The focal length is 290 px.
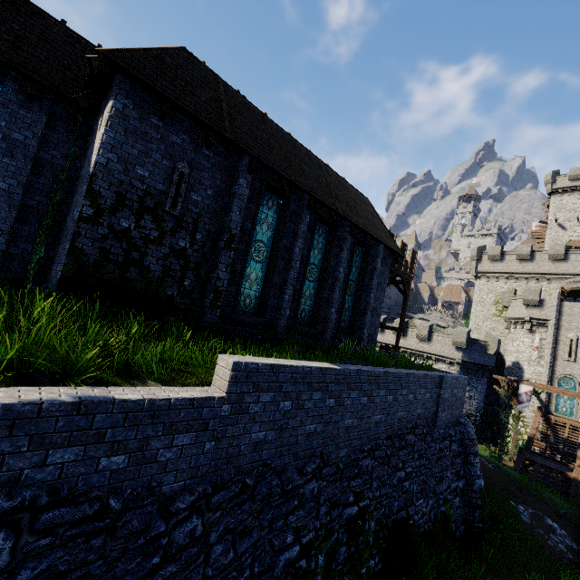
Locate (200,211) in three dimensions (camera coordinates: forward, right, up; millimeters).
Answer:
(9172, -2823, 2479)

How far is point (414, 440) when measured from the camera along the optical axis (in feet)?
33.2

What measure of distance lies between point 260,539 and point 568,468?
27.8 m

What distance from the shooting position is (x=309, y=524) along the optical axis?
6344 mm

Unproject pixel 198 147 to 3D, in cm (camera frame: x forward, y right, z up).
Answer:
(896, -284, 441)

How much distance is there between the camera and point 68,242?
7090 mm

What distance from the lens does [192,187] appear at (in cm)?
894

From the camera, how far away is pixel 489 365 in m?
31.3

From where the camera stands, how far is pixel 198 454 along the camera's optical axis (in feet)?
15.3

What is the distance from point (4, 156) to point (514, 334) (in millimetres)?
43211

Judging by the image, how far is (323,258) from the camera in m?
13.3

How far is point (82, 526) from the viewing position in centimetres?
357

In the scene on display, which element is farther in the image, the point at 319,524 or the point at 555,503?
the point at 555,503

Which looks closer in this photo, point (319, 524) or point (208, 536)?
point (208, 536)

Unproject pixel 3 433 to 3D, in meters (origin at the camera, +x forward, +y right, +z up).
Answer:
(3.10, -3.07, -1.54)

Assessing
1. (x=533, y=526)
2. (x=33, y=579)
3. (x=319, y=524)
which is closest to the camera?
(x=33, y=579)

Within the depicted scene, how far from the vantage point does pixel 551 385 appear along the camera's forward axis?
2931cm

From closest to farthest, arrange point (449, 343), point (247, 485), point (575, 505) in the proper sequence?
point (247, 485), point (575, 505), point (449, 343)

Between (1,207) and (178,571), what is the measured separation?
9925mm

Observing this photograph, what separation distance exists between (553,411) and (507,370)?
218 inches

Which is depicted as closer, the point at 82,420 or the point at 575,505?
the point at 82,420

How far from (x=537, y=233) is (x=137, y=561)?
63.3 meters

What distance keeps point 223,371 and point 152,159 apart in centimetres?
646
